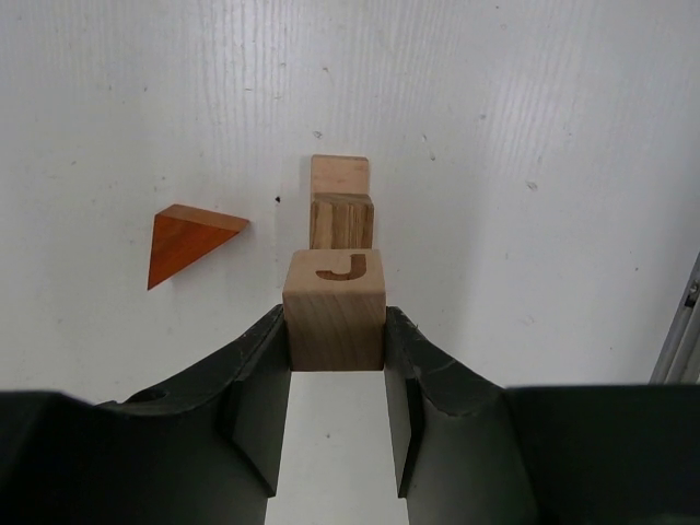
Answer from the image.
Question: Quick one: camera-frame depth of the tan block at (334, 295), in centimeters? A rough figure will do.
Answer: 12

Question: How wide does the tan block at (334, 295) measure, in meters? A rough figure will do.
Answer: 0.03

